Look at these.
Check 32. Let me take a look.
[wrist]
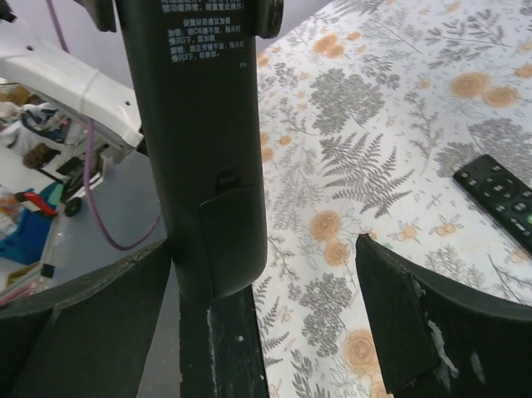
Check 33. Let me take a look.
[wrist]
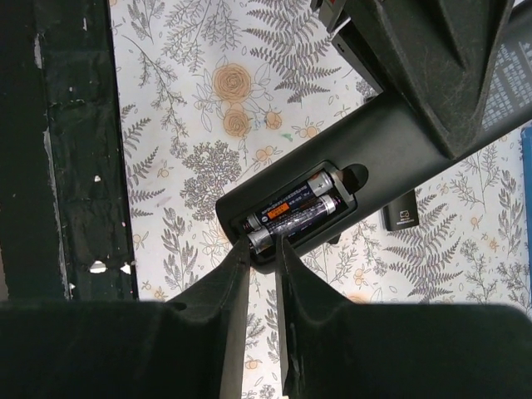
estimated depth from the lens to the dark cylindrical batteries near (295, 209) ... 15 centimeters.
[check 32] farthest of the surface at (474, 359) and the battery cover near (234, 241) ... The battery cover near (234, 241).
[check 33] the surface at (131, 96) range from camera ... 32 centimeters.
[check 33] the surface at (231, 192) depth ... 16 centimeters.
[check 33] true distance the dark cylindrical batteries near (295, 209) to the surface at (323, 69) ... 25 centimeters.
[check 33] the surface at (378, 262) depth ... 38 centimeters.
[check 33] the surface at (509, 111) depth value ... 14 centimeters.
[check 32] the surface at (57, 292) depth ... 8 centimeters.
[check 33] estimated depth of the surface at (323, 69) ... 35 centimeters.
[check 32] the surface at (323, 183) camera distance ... 43 centimeters.
